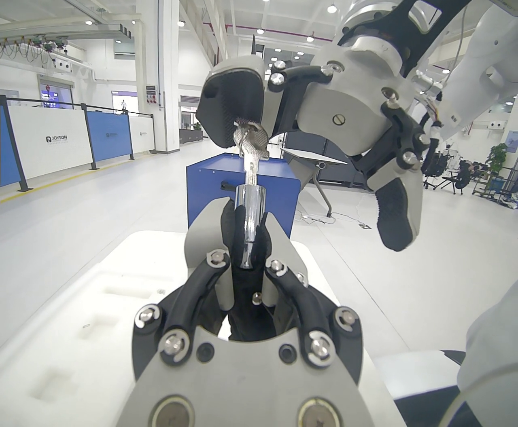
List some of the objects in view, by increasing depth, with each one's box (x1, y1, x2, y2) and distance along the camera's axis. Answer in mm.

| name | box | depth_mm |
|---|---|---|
| white folding table | [0, 231, 405, 427] | 240 |
| blue metal cabinet | [186, 153, 300, 237] | 688 |
| white folding table | [281, 148, 347, 217] | 2644 |
| white partition panel | [9, 106, 92, 179] | 2795 |
| blue partition panel | [87, 111, 131, 161] | 4128 |
| white partition panel | [129, 116, 155, 153] | 5188 |

